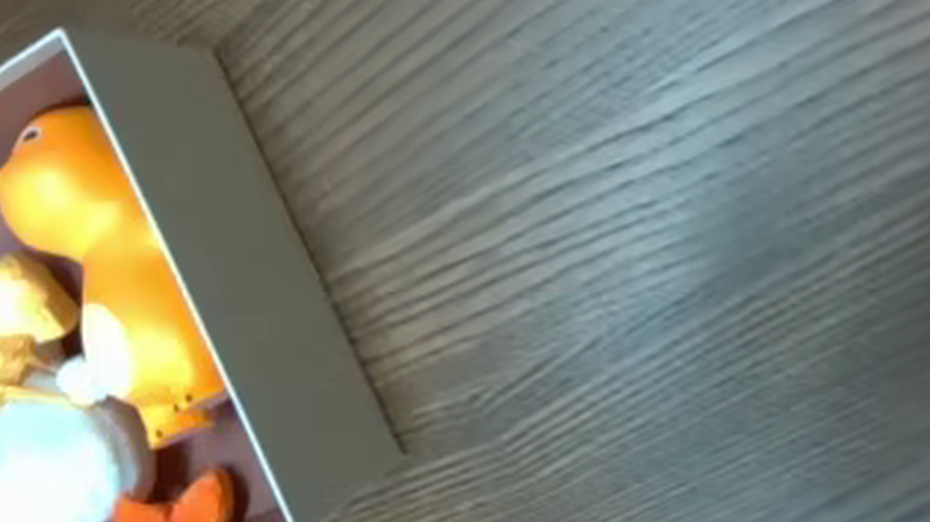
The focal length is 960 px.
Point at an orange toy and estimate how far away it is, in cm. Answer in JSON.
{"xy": [66, 193], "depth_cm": 36.1}
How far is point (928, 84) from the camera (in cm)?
33.0
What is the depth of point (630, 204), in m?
0.364
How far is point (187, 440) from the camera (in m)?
0.427
